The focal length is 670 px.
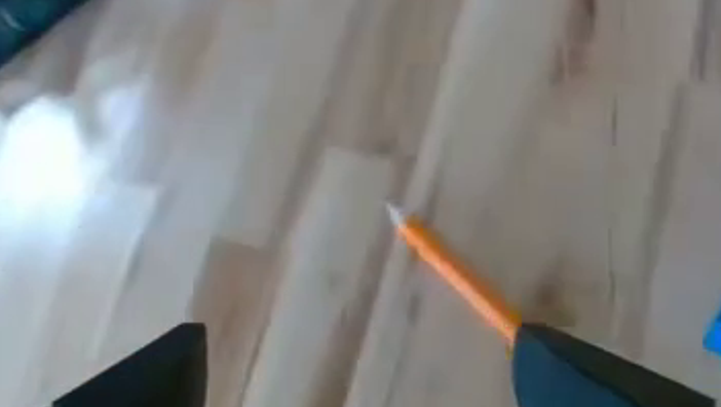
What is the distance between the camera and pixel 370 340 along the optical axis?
26.1cm

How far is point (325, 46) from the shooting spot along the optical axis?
323 millimetres

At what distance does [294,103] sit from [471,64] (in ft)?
0.28

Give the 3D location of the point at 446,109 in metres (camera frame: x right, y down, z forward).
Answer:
(0.035, -0.039, 0.285)

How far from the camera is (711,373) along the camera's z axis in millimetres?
213

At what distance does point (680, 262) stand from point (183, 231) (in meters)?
0.21

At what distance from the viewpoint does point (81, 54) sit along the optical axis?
398 mm

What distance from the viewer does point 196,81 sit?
1.149ft

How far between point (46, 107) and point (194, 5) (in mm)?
112

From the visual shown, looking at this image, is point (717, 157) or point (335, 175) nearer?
point (717, 157)

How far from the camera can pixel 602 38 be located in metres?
0.27

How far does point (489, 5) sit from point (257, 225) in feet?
0.46

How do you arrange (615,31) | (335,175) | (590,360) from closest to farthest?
1. (590,360)
2. (615,31)
3. (335,175)

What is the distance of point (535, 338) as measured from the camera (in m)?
0.10

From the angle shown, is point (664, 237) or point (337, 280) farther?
point (337, 280)

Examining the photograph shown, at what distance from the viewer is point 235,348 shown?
283 mm

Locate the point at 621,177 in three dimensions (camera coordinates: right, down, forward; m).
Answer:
(0.093, -0.009, 0.247)

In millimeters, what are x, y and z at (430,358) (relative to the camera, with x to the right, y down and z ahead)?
(26, 58, 250)

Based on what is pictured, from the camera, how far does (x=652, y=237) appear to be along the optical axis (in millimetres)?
235

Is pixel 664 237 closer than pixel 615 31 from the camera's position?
Yes

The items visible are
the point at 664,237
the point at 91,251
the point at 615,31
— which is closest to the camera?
the point at 664,237

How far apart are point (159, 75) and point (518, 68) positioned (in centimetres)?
19.5

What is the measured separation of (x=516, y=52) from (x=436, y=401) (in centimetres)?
14.4
